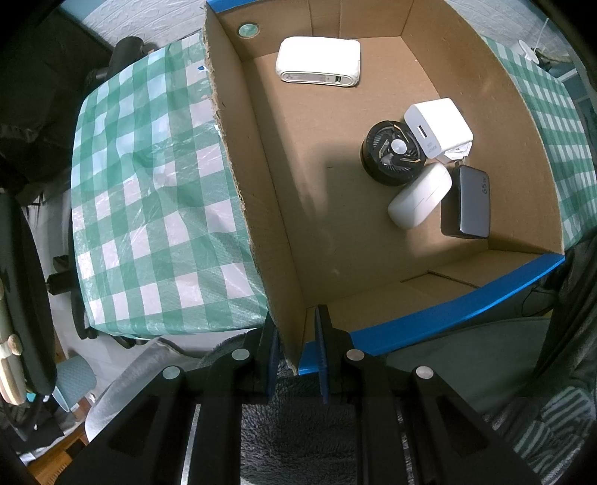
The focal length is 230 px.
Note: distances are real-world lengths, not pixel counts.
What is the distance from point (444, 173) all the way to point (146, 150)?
0.333 meters

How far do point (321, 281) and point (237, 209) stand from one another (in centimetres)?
10.9

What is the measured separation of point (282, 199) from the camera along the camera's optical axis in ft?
0.696

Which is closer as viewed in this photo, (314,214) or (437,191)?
(437,191)

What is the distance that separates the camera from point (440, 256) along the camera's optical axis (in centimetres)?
20.3

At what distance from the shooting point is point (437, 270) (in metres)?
0.190

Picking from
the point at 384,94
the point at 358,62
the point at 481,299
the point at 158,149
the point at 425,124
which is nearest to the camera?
the point at 481,299

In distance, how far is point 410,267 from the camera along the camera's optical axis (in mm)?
206

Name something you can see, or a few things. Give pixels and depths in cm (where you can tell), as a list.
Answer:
- dark power bank (466, 202): 16.1 cm
- black round fan (392, 151): 17.5 cm
- white charger cube (438, 125): 14.6 cm
- blue-sided cardboard box (261, 209)
- white oval case (420, 196): 16.9 cm

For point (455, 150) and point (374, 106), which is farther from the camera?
point (374, 106)

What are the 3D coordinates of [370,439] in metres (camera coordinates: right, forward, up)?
(0.018, 0.040, -0.047)

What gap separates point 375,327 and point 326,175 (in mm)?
145

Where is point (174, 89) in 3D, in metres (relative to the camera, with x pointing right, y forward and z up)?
(-0.161, 0.214, 0.212)

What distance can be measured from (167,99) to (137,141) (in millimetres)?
68

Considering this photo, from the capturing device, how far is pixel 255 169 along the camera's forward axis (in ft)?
0.496

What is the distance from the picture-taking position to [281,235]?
0.604 ft

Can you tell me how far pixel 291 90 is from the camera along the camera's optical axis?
0.205 meters

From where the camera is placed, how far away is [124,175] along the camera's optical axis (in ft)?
0.748
